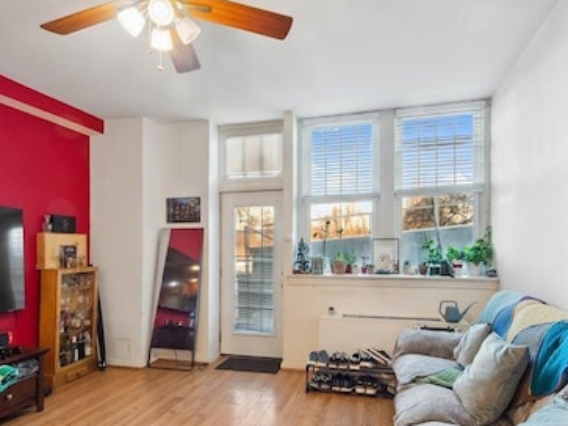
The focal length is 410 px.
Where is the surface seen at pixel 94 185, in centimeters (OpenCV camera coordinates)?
(-208, -30, 446)

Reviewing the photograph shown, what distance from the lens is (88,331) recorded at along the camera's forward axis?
4.18 meters

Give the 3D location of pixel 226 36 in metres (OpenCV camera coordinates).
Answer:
(-0.38, -1.17, 2.67)

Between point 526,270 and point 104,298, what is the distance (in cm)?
402

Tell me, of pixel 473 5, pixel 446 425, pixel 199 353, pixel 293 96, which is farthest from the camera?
pixel 199 353

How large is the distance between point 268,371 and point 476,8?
353cm

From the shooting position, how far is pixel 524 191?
2918 millimetres

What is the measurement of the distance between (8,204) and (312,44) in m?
2.86

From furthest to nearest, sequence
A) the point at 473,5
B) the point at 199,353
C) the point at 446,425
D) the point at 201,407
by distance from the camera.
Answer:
1. the point at 199,353
2. the point at 201,407
3. the point at 473,5
4. the point at 446,425

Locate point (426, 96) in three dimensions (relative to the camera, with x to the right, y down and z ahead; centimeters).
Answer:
(136, -112, 387)

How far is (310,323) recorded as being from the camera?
4.16 metres

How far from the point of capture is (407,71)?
10.7 ft

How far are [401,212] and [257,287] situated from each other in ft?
5.92

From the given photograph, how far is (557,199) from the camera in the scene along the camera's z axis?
235 cm

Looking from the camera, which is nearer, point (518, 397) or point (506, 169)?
point (518, 397)

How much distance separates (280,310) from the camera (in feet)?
14.9

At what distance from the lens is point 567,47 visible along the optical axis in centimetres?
220

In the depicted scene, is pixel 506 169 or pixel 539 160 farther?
pixel 506 169

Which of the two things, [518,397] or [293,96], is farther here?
[293,96]

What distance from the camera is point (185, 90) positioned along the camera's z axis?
11.9ft

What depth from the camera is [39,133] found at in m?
3.81

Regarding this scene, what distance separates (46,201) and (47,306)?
3.23 feet

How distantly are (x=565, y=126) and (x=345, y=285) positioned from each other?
2.40 meters
